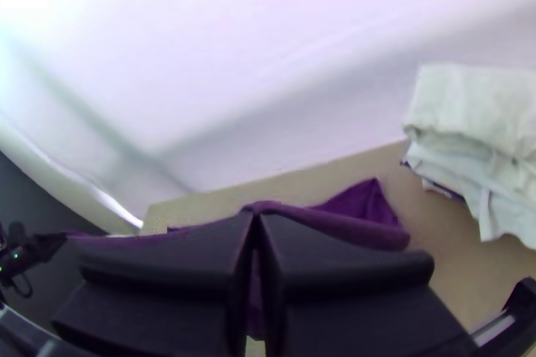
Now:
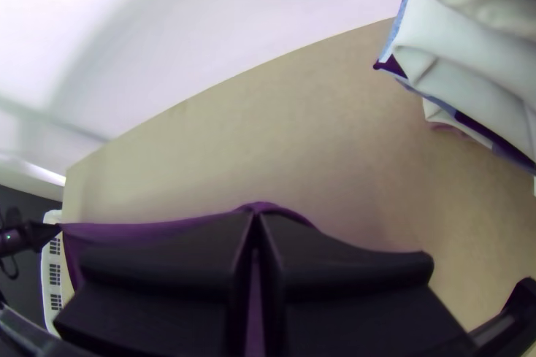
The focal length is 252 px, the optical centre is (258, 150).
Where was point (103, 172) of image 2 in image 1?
[199, 212]
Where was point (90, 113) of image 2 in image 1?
[193, 167]
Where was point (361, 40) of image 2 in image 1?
[390, 150]
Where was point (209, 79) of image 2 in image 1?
[295, 163]
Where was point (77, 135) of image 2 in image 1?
[169, 181]
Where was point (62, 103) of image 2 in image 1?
[173, 154]
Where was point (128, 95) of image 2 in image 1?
[233, 162]
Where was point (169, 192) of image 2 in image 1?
hidden
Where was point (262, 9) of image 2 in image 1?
[338, 126]
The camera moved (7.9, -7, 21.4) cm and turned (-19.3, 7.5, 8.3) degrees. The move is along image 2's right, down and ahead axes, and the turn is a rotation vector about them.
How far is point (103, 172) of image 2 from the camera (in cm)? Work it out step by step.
In image 1: (199, 212)
Lens distortion: too large to triangulate
Estimated depth ≈ 44.1 cm
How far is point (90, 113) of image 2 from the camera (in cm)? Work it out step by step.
In image 1: (193, 167)
Lens distortion: too large to triangulate
Estimated depth ≈ 46.0 cm
